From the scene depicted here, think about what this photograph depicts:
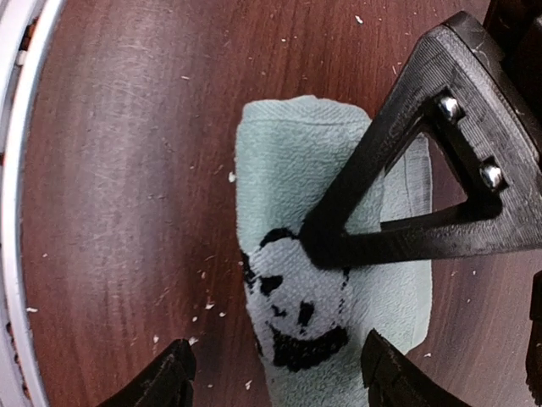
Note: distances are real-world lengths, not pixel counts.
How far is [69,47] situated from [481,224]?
174 mm

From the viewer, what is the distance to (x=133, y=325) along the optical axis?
0.378 feet

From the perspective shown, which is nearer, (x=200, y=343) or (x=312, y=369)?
(x=312, y=369)

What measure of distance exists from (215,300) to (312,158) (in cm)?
7.6

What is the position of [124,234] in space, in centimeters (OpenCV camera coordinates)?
(-6.5, 1.4, 11.2)

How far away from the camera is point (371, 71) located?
135mm

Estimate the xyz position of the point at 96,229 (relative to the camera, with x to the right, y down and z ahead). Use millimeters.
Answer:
(-78, 12, 109)

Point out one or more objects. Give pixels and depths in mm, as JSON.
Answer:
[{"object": "mint green towel", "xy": [288, 170], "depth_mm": 102}]

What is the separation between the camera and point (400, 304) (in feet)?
0.429

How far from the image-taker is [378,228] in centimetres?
10.1

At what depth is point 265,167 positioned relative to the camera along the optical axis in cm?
10.2

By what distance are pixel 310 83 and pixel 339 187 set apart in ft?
0.209

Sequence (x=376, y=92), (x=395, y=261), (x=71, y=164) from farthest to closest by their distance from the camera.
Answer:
(x=376, y=92) → (x=71, y=164) → (x=395, y=261)

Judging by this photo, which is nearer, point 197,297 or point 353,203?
point 353,203

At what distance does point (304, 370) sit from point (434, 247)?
0.066m

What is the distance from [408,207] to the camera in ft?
0.469

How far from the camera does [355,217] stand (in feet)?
0.320

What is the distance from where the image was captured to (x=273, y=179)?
0.102 m
